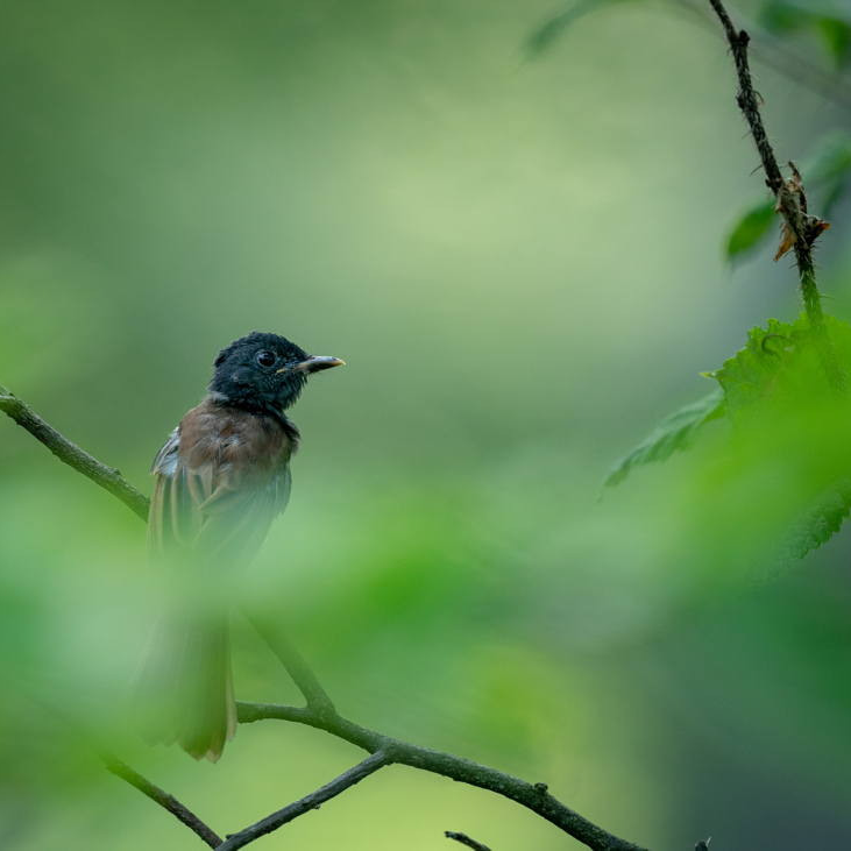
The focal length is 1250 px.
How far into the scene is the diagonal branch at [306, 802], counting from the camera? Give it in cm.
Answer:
About 53 cm.
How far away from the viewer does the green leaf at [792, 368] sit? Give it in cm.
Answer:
About 47 cm.
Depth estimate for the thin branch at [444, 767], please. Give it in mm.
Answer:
About 551 mm.
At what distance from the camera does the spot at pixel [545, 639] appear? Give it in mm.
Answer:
About 555 mm.
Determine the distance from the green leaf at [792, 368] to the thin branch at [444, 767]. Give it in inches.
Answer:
About 9 in.
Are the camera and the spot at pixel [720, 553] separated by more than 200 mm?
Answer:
Yes.
